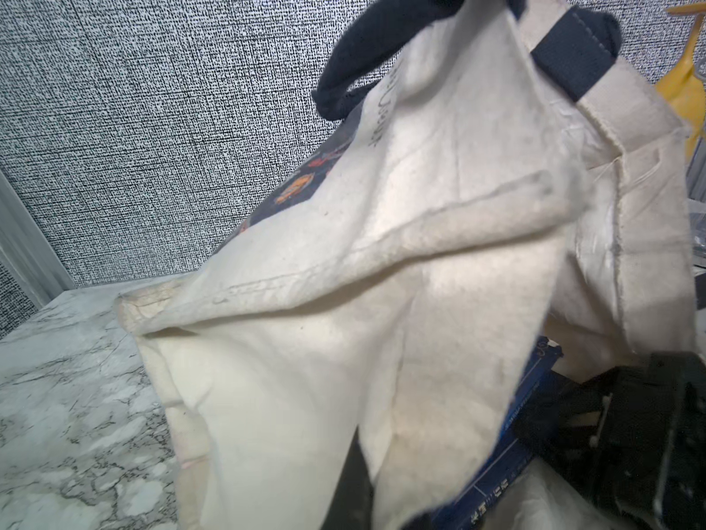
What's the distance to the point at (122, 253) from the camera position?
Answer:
52.5 centimeters.
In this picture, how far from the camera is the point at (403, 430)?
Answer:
7.2 centimeters.
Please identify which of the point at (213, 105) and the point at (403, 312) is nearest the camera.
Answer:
The point at (403, 312).
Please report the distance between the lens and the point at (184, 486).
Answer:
18.7 centimeters.
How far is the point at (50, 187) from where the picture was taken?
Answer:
47.1 centimeters.
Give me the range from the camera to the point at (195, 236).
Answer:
52.3 centimeters.
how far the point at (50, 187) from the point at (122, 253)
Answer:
12.3 centimeters.
